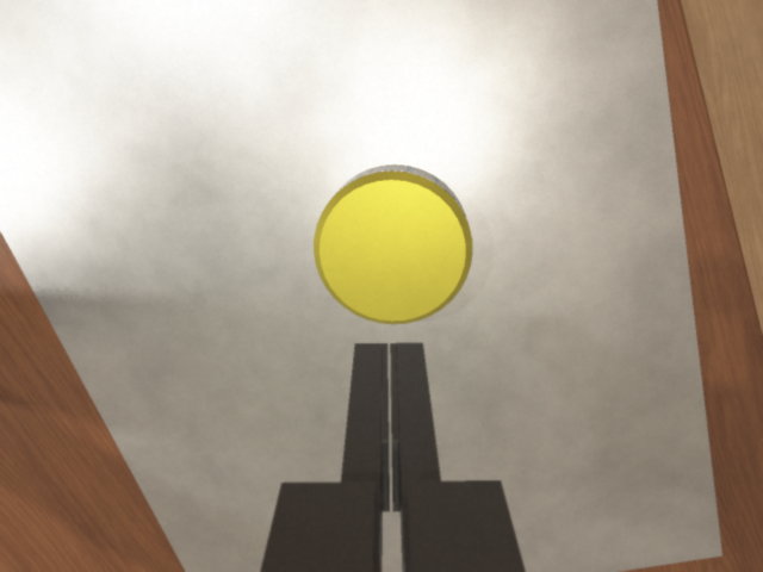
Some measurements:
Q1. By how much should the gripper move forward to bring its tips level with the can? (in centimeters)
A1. 12.7

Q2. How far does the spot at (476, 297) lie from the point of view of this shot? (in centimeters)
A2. 32.1

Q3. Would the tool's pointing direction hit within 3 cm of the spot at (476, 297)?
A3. no

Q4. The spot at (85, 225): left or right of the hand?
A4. left

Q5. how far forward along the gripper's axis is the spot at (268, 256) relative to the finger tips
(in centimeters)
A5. 16.6

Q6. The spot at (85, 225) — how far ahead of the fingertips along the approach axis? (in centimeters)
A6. 17.5

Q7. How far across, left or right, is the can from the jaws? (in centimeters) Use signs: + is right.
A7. 0.3

